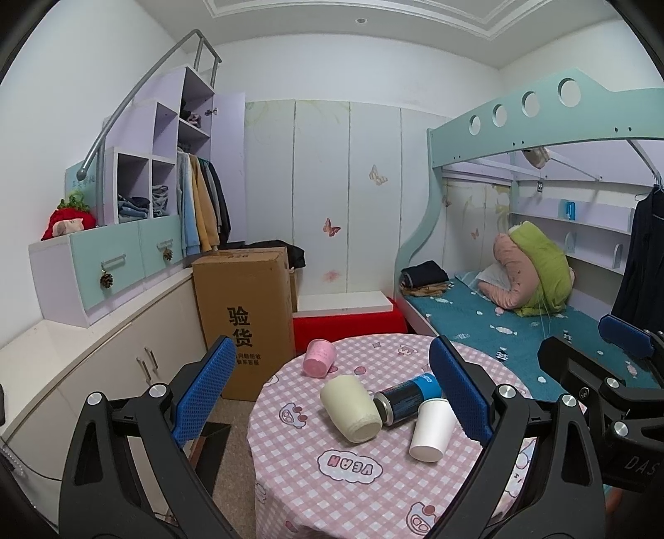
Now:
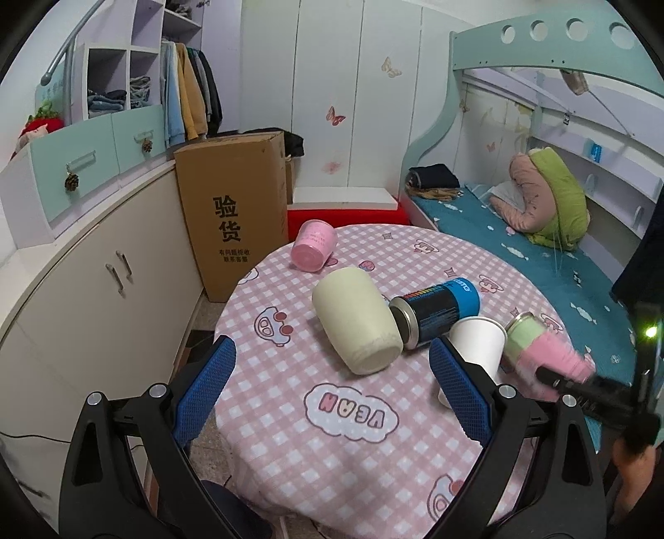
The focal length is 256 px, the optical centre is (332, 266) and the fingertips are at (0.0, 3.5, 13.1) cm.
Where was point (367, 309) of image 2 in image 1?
[357, 399]
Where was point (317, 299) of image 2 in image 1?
[323, 396]
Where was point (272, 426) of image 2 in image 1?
[296, 476]
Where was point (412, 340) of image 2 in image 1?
[389, 420]
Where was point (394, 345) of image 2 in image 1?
[375, 422]
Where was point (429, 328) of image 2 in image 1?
[400, 411]
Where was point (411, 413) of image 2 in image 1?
[391, 465]
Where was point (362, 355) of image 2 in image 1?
[354, 428]
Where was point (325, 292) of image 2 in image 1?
[329, 390]
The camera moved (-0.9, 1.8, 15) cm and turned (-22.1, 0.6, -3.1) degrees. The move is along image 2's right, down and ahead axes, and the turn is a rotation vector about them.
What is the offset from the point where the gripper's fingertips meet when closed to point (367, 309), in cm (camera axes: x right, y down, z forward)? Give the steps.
Match in image 1: (357, 399)
Lens distortion: large, but it has little effect on this depth
Corrected for the turn = (357, 399) rotated by (22.1, -0.6, 3.1) degrees = (348, 291)
Disparity in x = 348 - 367 = -19 px
Pixels from centre = 348 - 332 = 16 px
Depth = (focal length · move right - pixels from centre · move ahead) / disparity = (256 · (-0.9) - 16 · 15) / (-19) = (-230.4 - 240) / (-19) = -470.4 / (-19) = 24.8 cm
Right of the camera = (x - centre x) · depth / focal length = (367 - 332) · 24.8 / 256 = 3.4 cm
Down from the camera = (y - centre y) · depth / focal length = (309 - 266) · 24.8 / 256 = 4.2 cm
From the fingertips = (right, down, depth) - fingertips = (3.4, 4.2, 24.8) - (0.0, 3.5, 13.1) = (3.4, 0.7, 11.7) cm
Would the fingertips close on that exact spot? no
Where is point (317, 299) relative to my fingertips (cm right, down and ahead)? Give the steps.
Match in image 1: (323, 396)
Lens distortion: too large to triangulate
Depth ≈ 27.9 cm
Right of the camera = (x - centre x) · depth / focal length = (317 - 332) · 27.9 / 256 = -1.6 cm
Down from the camera = (y - centre y) · depth / focal length = (299 - 266) · 27.9 / 256 = 3.6 cm
From the fingertips = (right, down, depth) - fingertips = (-1.6, 3.6, 27.9) - (0.0, 3.5, 13.1) = (-1.6, 0.1, 14.8) cm
Would the fingertips close on that exact spot? no
